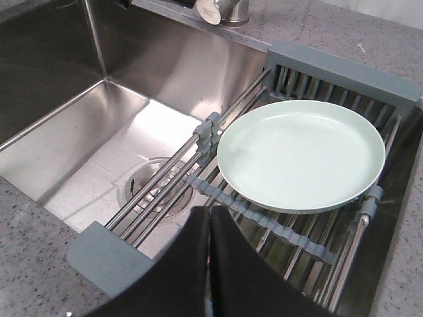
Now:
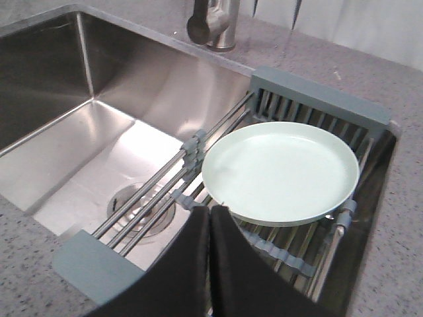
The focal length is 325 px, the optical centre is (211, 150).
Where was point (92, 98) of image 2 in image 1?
[105, 77]
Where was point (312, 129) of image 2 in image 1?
[334, 107]
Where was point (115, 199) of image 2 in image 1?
[133, 179]
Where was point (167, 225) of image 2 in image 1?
[185, 206]
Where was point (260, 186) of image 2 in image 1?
[278, 170]
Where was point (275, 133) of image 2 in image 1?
[294, 112]
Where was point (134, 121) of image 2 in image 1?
[148, 100]
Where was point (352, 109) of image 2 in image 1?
[378, 85]
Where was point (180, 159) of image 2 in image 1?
[194, 143]
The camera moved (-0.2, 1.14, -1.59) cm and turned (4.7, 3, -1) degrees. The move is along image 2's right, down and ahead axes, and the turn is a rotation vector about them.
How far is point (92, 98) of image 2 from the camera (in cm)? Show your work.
Match in image 1: (105, 77)
Lens distortion: small
Without the rotation = (105, 77) rotated by (-4.7, -3, 1) degrees = (89, 102)
Disparity in y = 102 - 98 = 4 px, too small to triangulate
Estimated depth ≈ 74.8 cm
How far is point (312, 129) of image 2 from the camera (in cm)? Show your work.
Match in image 1: (334, 107)
Lens distortion: small
Without the rotation = (334, 107) rotated by (-4.7, -3, 1) degrees = (315, 136)
Disparity in y = 136 - 129 = 7 px, too small to triangulate
Estimated depth ≈ 44.9 cm
